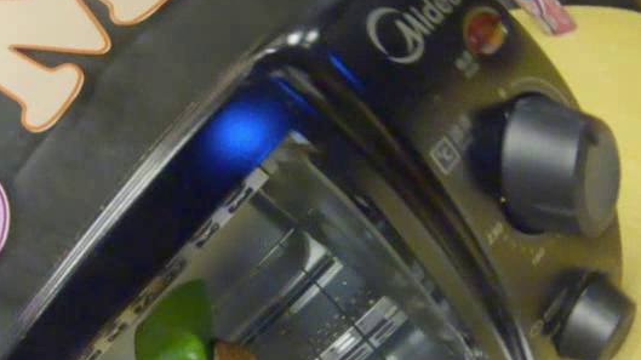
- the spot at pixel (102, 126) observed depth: 0.524 m.
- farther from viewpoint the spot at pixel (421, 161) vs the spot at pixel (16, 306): The spot at pixel (16, 306).
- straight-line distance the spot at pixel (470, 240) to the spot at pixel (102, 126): 0.559 m.
